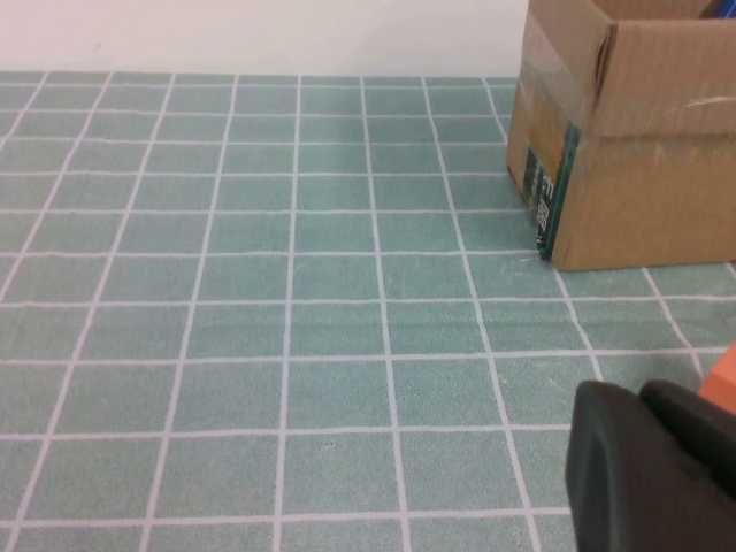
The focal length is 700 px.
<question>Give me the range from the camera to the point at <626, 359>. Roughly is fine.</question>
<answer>About 34 centimetres.</answer>
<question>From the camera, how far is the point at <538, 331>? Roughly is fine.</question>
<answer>It's 35 centimetres away.</answer>
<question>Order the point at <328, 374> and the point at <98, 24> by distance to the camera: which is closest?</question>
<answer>Closer: the point at <328, 374></answer>
